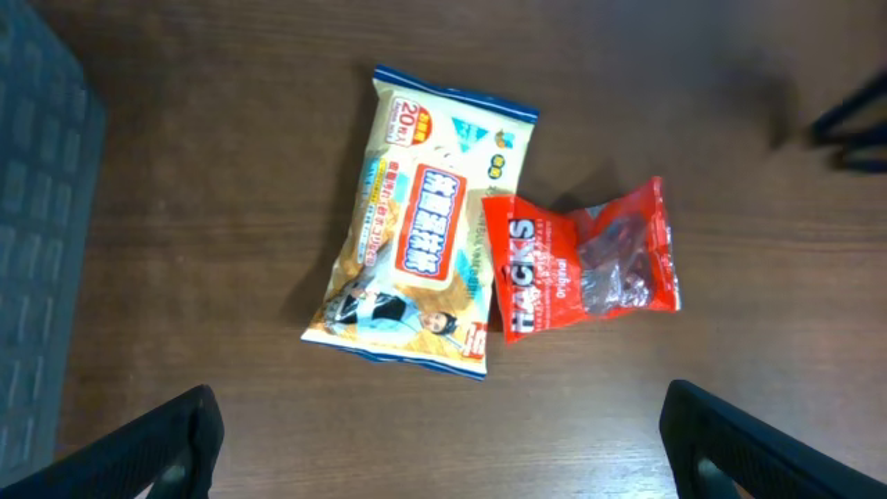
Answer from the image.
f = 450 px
- Is the red packet near column 589, row 264 to your left, gripper-wise?
- no
- What is the remaining forward travel for the fingers to reach the red packet near column 589, row 264? Reply in plain English.
- Still 234 millimeters.
